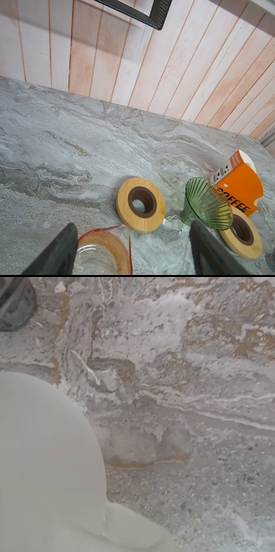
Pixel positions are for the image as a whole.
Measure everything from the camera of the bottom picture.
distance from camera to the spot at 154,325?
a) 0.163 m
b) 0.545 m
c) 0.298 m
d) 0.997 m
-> a
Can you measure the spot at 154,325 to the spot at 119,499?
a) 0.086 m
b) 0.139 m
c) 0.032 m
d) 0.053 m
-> a
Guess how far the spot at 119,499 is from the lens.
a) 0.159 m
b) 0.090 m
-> a
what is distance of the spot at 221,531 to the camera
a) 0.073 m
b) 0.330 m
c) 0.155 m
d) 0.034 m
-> c
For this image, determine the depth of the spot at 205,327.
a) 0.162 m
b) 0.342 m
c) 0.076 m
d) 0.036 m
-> a
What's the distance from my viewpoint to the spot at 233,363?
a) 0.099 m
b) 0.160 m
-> b
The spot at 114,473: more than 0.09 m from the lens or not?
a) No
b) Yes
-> b
